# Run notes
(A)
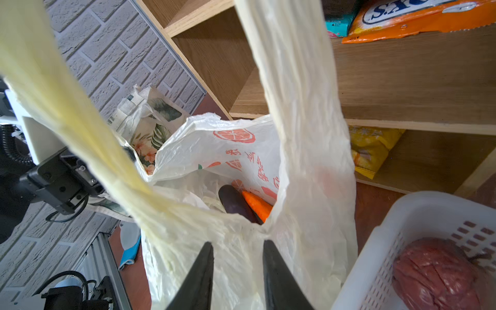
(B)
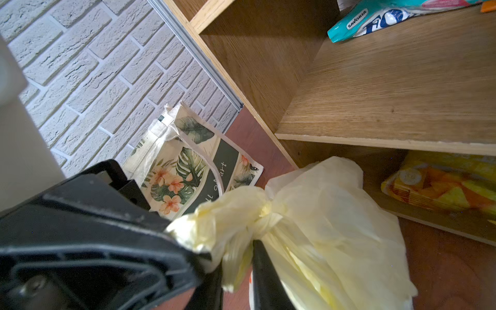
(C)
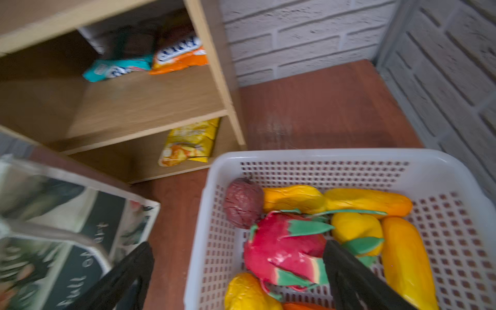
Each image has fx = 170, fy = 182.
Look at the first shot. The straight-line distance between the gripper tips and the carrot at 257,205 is 25.2 centimeters.
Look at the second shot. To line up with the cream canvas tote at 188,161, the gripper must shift left.
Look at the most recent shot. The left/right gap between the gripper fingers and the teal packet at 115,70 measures 24.4 centimeters to the left.
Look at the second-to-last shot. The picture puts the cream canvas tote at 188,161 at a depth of 31.6 centimeters.
